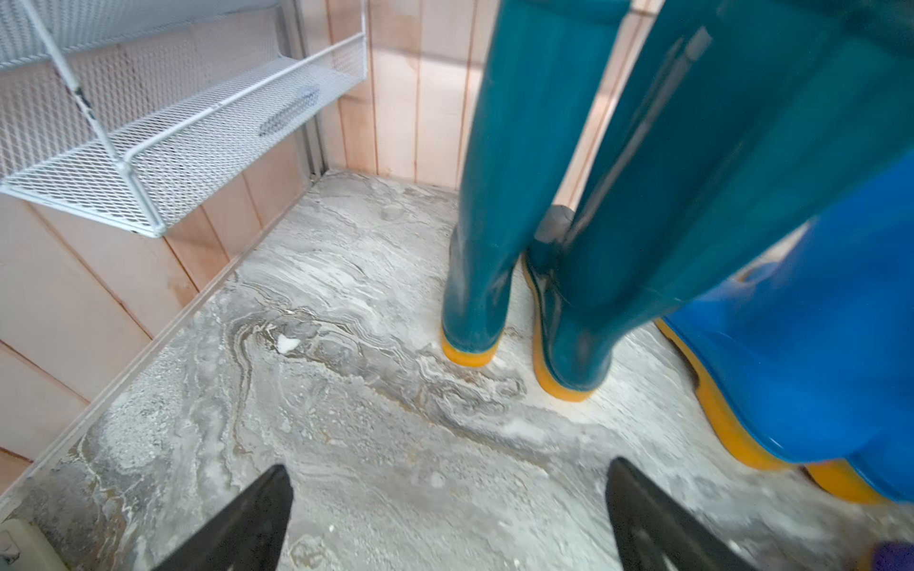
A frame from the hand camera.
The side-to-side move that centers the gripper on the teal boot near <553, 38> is 35 mm right.
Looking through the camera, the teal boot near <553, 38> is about 107 mm away.
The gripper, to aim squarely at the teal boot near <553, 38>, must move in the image up.
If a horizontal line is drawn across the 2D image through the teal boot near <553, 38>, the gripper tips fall below it.
